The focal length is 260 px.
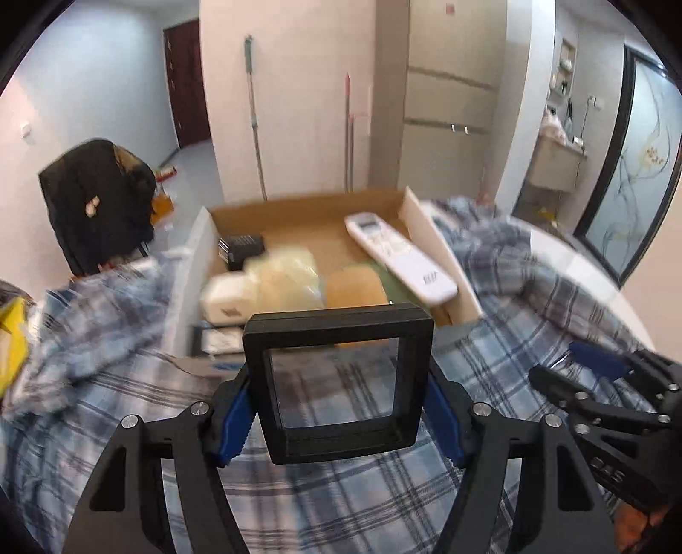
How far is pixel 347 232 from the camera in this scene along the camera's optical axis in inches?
11.55

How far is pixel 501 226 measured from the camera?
0.282m

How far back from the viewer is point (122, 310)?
0.655 feet

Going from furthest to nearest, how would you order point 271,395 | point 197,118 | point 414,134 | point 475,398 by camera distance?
point 197,118 → point 414,134 → point 475,398 → point 271,395

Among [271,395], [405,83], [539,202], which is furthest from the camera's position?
[539,202]

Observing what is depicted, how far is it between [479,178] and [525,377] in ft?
4.581

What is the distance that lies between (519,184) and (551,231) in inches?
30.50

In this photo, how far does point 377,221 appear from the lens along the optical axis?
282 millimetres

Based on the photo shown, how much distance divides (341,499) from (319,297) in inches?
5.30

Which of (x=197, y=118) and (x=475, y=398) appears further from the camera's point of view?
(x=197, y=118)

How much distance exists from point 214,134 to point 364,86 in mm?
894

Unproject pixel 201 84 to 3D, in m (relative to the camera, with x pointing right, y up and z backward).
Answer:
(-1.985, 2.908, -2.484)

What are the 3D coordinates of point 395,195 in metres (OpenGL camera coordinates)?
(0.064, 0.108, -0.291)

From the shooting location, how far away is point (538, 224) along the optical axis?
1783 mm

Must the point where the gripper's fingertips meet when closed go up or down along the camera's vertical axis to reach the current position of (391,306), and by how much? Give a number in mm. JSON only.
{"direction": "up", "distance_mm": 27}

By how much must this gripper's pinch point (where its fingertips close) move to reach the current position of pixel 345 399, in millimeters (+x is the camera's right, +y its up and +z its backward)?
(4, -47, -48)

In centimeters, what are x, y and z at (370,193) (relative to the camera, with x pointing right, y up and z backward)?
(3.4, 10.8, -28.5)

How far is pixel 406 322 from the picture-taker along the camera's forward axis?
3.59 inches

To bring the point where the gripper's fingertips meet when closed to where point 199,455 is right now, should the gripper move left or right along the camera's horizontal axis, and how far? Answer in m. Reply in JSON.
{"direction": "left", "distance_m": 0.037}

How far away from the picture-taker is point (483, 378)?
0.186 m

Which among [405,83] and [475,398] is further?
[405,83]

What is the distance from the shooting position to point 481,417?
6.7 centimetres

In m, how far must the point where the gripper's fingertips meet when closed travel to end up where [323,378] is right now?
0.069

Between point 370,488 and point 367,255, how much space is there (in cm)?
21.3

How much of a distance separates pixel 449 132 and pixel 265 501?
1.361 meters

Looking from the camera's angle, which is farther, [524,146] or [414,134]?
[524,146]

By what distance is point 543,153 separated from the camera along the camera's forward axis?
1180 mm
